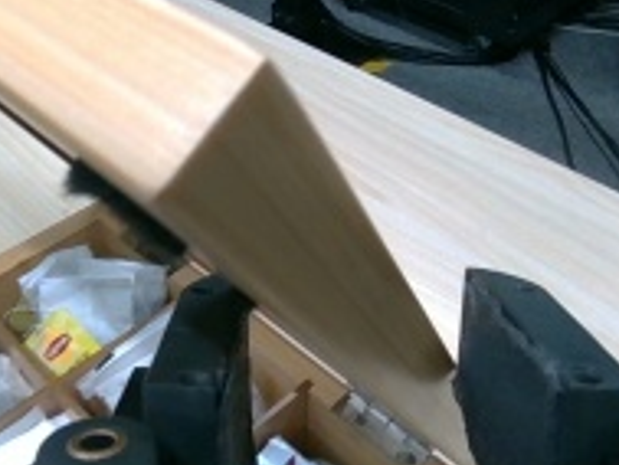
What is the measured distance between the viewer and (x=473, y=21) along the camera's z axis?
178.6 cm

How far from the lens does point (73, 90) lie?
5.0 cm

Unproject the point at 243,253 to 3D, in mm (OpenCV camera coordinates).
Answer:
(-5, 2, 56)

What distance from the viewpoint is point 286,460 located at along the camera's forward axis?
258 mm

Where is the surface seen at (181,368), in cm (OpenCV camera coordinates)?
(-1.3, 1.4, 7.4)

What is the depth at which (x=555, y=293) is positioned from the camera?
411mm

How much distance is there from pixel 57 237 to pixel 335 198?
0.961 feet

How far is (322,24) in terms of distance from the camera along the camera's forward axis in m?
1.814

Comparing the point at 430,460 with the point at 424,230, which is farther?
the point at 424,230

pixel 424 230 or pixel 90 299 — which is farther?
pixel 424 230

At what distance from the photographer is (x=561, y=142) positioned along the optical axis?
1.594 metres

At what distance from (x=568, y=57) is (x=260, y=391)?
1.792 meters

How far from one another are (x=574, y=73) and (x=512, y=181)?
147.1 centimetres

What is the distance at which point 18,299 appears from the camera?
0.319 m

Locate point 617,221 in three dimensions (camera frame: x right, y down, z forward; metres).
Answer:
(0.196, -0.007, 0.459)

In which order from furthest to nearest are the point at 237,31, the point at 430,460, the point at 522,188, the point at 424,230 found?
the point at 237,31, the point at 522,188, the point at 424,230, the point at 430,460

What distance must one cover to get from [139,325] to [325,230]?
0.242 metres

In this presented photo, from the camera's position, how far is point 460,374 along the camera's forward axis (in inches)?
3.87

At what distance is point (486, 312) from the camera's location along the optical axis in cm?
9.0

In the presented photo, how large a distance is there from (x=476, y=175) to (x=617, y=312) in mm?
137

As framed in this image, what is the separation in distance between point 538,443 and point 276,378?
0.213m

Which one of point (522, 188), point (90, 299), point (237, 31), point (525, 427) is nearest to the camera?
point (525, 427)

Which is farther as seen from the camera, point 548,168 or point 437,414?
point 548,168
